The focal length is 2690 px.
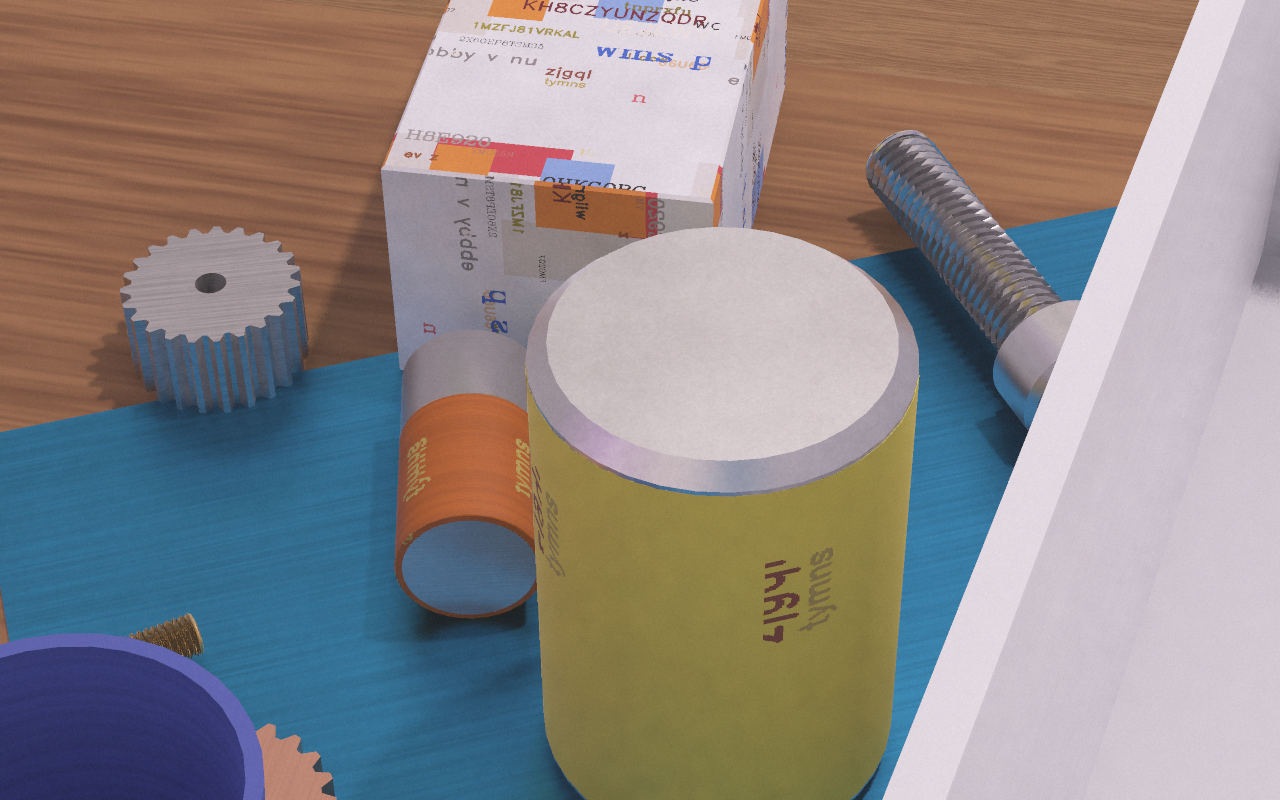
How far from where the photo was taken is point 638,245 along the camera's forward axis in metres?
0.523

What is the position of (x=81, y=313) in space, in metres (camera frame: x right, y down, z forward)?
(-0.141, -0.022, 0.680)

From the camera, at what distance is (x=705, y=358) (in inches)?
19.64

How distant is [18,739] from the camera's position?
0.457 meters

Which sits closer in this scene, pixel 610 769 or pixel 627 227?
pixel 610 769

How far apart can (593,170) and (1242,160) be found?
0.148 meters

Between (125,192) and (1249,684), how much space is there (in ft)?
1.058

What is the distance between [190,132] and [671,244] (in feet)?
0.825

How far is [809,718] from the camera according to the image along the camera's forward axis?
527 mm

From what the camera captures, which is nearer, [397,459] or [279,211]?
[397,459]

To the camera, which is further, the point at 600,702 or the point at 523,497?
the point at 523,497

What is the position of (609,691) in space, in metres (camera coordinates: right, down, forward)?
(-0.006, 0.057, 0.526)

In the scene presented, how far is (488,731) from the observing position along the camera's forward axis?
22.69 inches

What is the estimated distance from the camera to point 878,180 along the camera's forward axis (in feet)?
2.256

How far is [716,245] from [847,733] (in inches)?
4.00

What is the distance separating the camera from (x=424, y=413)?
1.990 ft

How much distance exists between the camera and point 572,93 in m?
0.638
